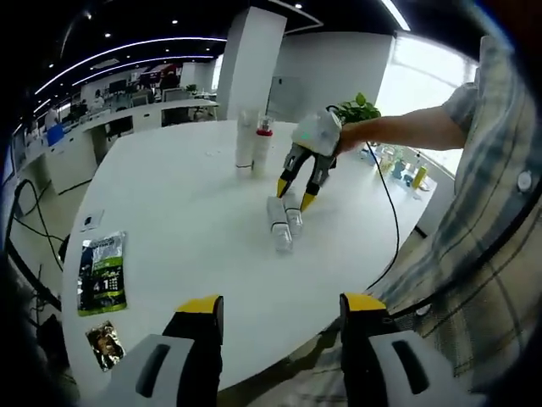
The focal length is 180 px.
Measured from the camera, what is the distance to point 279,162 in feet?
1.930

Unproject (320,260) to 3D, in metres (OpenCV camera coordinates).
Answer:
(0.071, 0.079, 0.294)

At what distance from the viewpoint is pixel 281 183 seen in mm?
372

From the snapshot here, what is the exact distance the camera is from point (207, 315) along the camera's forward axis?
79 millimetres

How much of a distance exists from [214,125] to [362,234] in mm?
953

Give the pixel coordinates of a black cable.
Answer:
(391, 203)

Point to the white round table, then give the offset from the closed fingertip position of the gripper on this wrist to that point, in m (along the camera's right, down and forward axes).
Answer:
(169, 195), offset (-0.246, -0.094, 0.227)

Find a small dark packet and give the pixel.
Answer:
(104, 343)

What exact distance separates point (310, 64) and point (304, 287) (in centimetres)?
353.6

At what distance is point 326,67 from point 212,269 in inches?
130.05

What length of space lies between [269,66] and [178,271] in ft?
10.130

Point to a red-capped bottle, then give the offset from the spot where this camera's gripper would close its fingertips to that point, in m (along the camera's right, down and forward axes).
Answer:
[263,146], offset (-0.035, -0.218, 0.292)

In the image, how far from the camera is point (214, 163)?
503 millimetres

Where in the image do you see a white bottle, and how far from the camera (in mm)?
(246, 140), 394 mm

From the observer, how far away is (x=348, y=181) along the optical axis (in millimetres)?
580

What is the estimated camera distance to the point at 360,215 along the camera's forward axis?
429 millimetres

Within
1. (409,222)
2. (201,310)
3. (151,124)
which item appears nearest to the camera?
(201,310)

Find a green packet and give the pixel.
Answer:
[102,273]

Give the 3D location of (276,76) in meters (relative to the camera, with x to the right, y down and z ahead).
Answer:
(-0.056, -2.827, 2.876)

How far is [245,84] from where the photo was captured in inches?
85.32

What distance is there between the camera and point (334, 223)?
38.3 cm

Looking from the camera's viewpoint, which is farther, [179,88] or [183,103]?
[179,88]

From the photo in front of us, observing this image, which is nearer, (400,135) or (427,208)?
(400,135)
